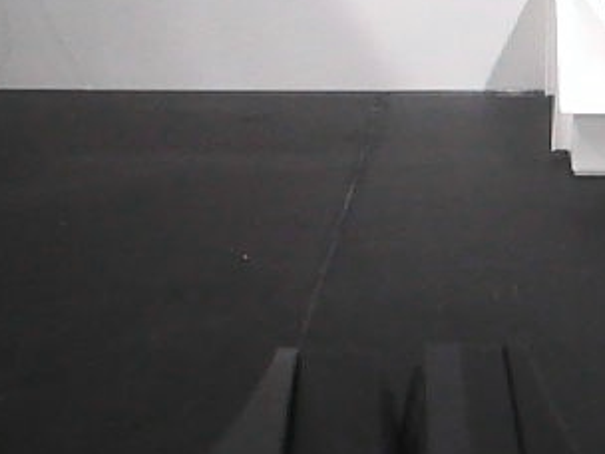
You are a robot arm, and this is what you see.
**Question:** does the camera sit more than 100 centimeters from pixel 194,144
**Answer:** no

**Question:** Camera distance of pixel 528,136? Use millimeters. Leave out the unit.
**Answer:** 749

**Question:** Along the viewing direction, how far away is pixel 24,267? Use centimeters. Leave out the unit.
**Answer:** 59.9

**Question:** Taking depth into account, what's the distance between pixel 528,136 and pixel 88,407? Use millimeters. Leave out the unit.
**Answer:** 422

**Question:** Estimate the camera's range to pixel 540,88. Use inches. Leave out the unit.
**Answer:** 33.5

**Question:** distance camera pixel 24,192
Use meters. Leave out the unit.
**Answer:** 0.713

